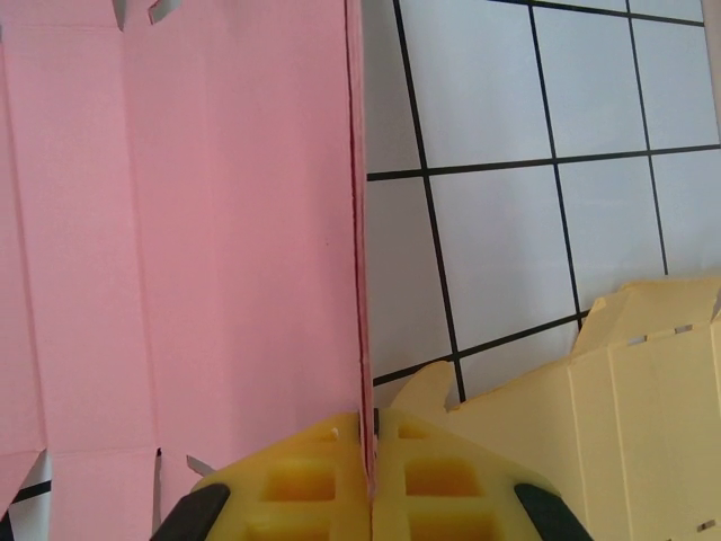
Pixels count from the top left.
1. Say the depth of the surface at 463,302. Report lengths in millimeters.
I'd say 244 millimeters.
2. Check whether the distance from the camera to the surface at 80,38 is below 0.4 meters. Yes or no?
yes
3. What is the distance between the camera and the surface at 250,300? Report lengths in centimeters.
15.1 centimeters or so.
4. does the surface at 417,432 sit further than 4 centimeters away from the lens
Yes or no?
yes
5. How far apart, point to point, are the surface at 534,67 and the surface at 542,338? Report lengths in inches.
That's roughly 6.6 inches.
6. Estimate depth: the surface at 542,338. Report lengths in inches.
Somewhere near 10.6 inches.
